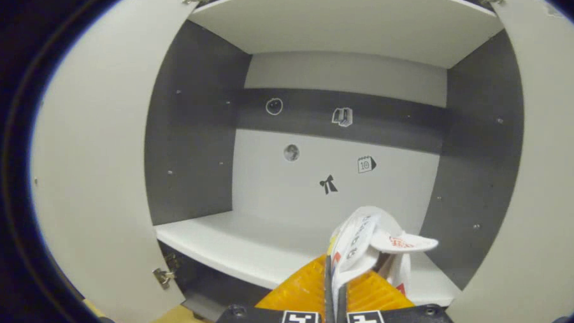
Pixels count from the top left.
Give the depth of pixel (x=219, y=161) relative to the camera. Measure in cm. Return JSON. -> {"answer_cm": 47.3}
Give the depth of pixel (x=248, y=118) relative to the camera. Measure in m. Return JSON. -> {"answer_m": 0.504}
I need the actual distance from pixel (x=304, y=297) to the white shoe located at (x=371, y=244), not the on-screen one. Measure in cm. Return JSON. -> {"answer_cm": 6.2}
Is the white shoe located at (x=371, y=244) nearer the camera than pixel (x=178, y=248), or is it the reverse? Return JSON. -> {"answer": "white shoe located at (x=371, y=244)"}
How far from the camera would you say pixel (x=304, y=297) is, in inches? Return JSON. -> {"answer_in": 3.3}
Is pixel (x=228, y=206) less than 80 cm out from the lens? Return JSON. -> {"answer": true}
